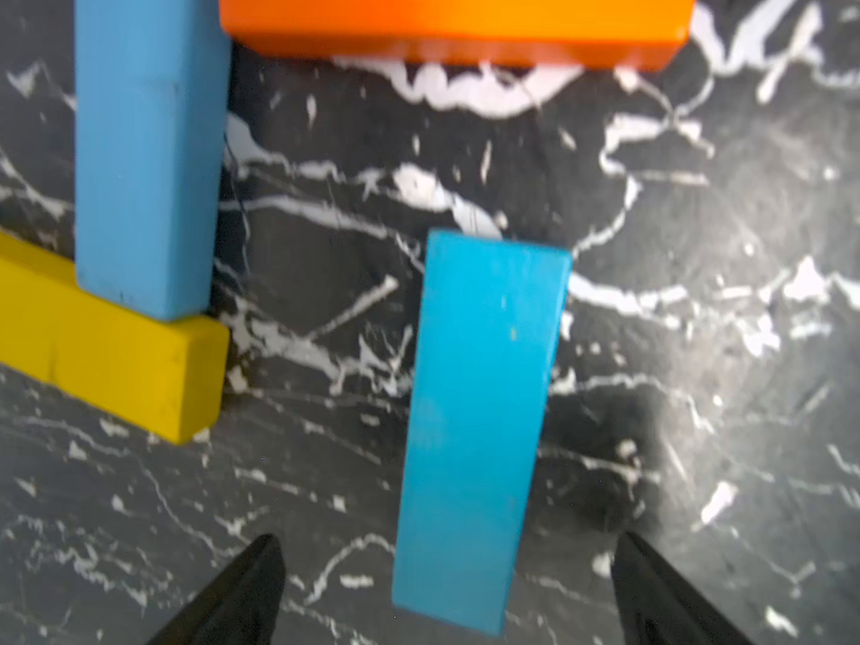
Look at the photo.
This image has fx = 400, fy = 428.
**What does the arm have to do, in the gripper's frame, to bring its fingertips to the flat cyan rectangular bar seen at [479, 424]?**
6mm to the right, then 31mm up, then 6mm forward

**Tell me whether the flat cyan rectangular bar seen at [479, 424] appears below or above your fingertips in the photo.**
Above

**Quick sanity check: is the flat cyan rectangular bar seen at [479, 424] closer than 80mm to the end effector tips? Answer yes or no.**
Yes

